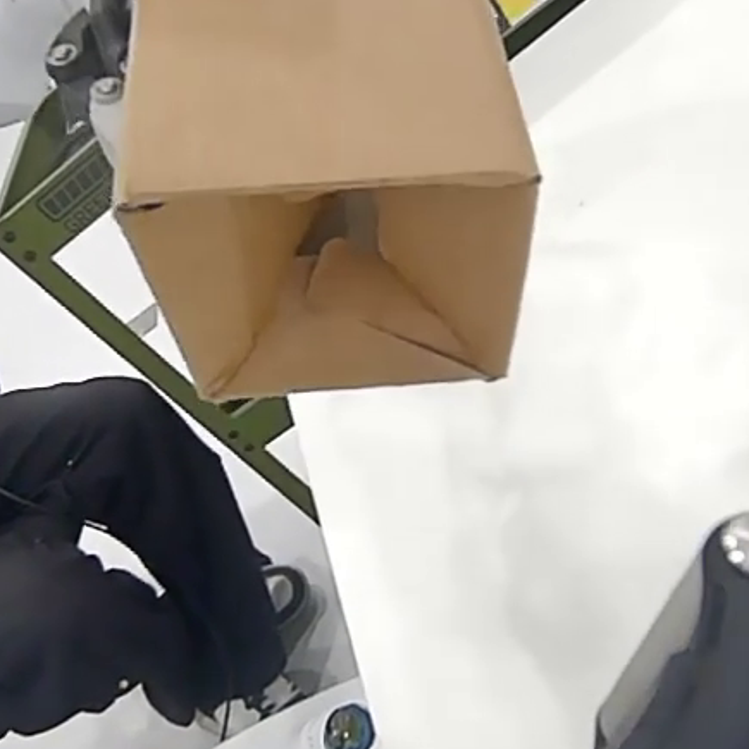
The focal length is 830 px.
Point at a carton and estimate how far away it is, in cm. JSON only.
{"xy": [322, 248], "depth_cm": 22.3}
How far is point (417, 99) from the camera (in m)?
0.172
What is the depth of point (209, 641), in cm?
100.9
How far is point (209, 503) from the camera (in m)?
1.002
